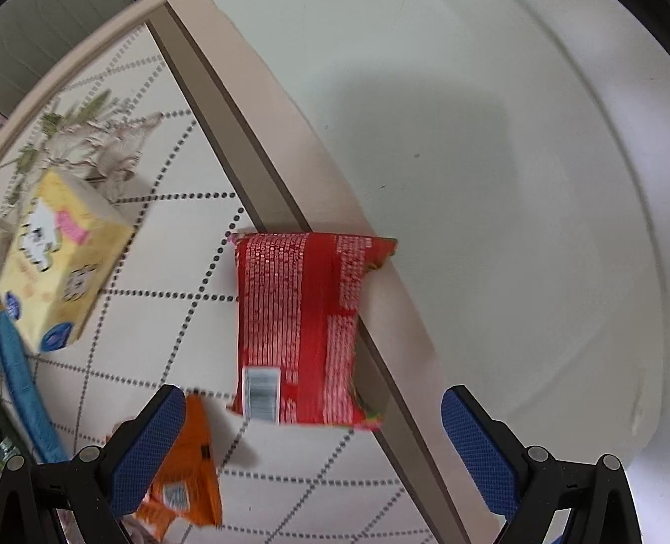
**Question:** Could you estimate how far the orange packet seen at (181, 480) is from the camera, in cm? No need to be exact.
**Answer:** 11 centimeters.

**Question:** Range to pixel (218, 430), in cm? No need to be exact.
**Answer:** 15 centimeters.

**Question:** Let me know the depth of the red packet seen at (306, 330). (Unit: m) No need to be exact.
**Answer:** 0.13 meters.

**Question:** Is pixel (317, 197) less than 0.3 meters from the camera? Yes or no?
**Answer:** Yes.

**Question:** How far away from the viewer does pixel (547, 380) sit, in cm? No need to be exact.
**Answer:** 16 centimeters.

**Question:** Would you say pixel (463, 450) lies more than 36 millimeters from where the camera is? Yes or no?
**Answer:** Yes.

